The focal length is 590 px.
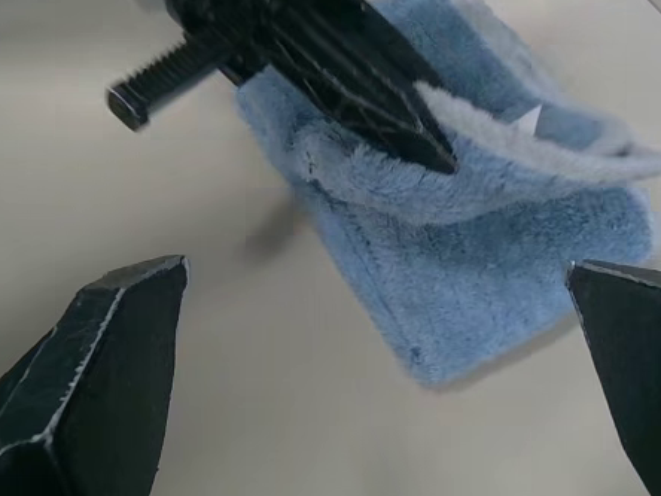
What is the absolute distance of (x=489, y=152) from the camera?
0.556 feet

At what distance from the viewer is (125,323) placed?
0.075 m

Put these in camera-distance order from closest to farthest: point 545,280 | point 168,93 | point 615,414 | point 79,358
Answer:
point 79,358 < point 615,414 < point 168,93 < point 545,280

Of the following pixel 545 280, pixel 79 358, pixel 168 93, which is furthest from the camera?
pixel 545 280

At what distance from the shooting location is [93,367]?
0.215 ft

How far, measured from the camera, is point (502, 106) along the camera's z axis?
0.816ft

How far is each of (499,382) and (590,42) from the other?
176 millimetres

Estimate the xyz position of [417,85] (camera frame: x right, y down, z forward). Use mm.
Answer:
(26, -48, 170)

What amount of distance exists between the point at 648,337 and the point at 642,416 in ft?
0.039

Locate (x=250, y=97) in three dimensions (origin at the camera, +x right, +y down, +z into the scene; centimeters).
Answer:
(-3.3, -6.3, 24.3)

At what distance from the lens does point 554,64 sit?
10.74 inches

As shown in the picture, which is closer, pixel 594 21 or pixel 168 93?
pixel 168 93

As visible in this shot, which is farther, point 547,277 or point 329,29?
point 547,277

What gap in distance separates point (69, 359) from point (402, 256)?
0.559 feet

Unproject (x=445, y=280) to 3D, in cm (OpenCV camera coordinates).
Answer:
(4.4, 1.2, 22.5)

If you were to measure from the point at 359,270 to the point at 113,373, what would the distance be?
161 millimetres

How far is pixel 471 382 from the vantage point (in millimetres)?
219

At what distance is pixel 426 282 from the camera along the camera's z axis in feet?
0.736

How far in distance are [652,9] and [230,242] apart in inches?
9.81

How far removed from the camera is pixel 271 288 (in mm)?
226

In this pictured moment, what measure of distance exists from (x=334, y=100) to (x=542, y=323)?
0.120 meters

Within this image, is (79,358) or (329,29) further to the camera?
(329,29)

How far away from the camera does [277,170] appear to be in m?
0.241
